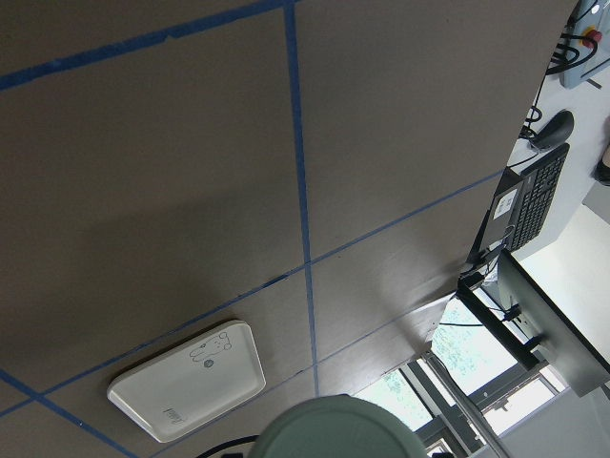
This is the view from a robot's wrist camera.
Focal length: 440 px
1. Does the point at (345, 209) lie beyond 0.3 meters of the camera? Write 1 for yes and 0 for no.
1
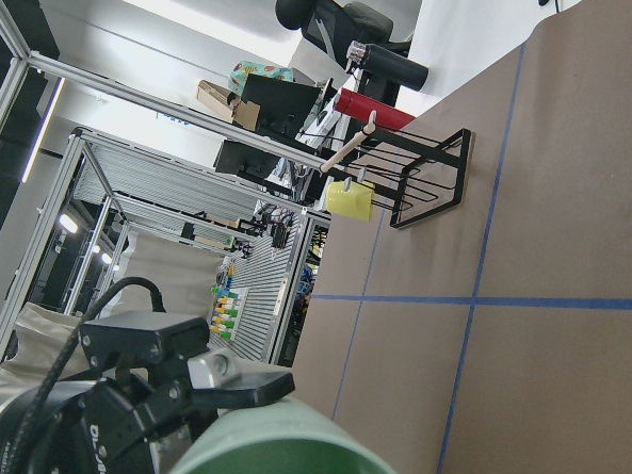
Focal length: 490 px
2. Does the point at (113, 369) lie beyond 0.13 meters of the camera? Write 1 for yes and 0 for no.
1
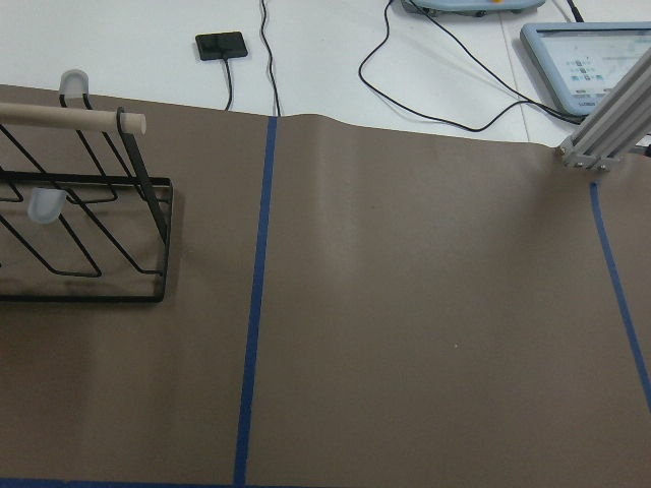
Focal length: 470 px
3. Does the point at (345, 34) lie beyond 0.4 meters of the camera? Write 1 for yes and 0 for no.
1
